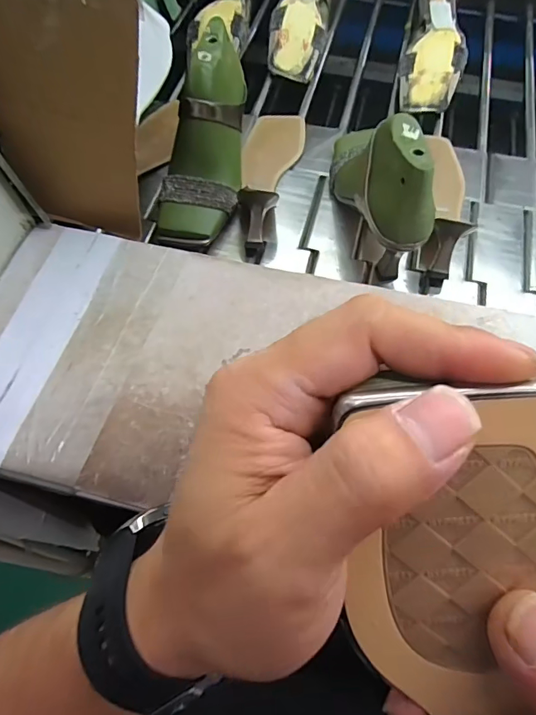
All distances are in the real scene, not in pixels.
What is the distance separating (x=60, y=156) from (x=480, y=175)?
1.636 ft

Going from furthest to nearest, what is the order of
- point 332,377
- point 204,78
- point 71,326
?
1. point 204,78
2. point 71,326
3. point 332,377

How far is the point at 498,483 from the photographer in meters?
0.12

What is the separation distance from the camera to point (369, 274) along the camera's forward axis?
0.51 meters

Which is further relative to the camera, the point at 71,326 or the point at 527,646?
the point at 71,326

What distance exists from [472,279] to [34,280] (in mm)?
466

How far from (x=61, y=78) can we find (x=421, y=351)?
16.02 inches

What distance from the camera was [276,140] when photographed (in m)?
0.60

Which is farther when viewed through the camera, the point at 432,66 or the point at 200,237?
the point at 432,66

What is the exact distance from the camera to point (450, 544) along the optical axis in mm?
129

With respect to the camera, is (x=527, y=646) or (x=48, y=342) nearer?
(x=527, y=646)

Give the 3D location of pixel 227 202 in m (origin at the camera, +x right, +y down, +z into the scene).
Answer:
(-0.048, -0.184, 0.527)

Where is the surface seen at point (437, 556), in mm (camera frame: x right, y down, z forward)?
(50, 59, 131)

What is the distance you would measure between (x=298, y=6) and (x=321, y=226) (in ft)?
1.24

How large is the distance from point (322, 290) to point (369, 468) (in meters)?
0.34

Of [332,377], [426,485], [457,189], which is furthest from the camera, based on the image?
[457,189]

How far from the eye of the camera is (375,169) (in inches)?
17.57

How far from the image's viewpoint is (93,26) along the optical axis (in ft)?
1.12

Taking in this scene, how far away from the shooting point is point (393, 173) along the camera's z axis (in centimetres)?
41.3

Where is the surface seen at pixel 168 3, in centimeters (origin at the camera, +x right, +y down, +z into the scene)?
(-13.9, -49.5, 61.9)

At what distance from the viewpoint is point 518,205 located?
1.815 feet

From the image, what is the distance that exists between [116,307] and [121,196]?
11.5 centimetres

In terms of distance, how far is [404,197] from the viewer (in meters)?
0.40
